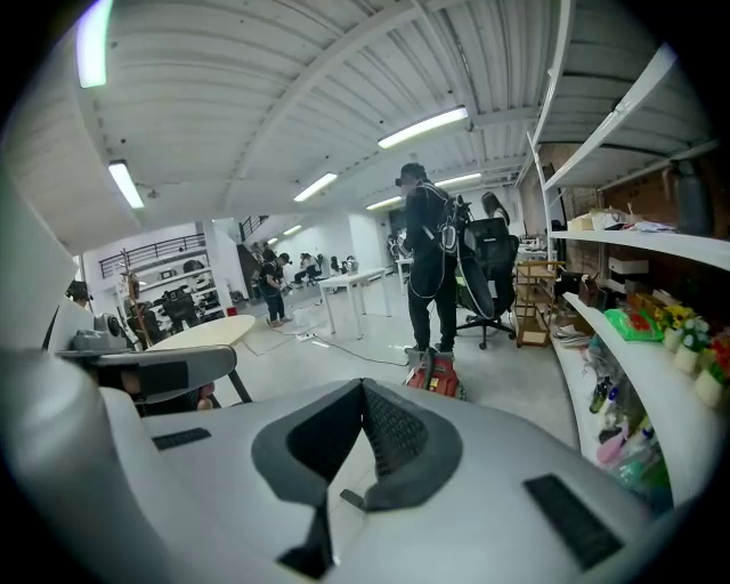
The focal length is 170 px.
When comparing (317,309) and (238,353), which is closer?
(238,353)

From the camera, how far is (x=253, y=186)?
2.743 meters

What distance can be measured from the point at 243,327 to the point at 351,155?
10.821 ft

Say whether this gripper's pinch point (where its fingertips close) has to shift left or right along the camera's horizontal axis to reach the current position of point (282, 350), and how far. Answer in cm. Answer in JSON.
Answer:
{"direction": "left", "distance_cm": 104.3}

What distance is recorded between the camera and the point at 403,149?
242.2cm

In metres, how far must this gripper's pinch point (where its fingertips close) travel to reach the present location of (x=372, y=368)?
1.533

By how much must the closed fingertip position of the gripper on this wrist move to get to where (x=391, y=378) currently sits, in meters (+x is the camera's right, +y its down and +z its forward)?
(0.250, 0.622, 1.242)

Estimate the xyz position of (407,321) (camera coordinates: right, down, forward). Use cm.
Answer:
(62.9, 34.2, 235.0)

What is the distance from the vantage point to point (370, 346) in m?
1.910

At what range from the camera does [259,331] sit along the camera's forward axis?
295.3 centimetres

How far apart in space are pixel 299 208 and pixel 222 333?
4471mm

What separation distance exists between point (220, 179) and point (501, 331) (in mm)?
4598

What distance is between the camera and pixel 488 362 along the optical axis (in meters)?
1.222

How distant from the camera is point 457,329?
171.5 cm

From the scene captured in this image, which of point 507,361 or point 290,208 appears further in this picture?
point 290,208

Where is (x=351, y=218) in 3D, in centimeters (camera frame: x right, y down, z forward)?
(-31.8, -235.9, 496.6)

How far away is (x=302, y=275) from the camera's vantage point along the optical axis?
17.470 ft

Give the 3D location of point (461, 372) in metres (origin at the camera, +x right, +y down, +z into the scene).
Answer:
(0.791, 0.607, 1.216)

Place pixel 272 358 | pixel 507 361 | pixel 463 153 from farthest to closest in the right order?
pixel 463 153
pixel 272 358
pixel 507 361

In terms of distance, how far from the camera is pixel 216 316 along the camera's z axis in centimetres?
301.3

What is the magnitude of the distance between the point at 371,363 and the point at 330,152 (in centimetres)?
325.3

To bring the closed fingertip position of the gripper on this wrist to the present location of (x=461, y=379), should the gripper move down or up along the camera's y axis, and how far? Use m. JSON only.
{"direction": "down", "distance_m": 0.578}

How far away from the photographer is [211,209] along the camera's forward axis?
2.962 metres

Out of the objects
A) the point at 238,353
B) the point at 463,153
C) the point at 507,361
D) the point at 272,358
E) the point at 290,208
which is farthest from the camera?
the point at 290,208

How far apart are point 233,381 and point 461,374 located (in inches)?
70.33

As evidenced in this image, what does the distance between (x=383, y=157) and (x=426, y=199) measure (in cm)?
245.7
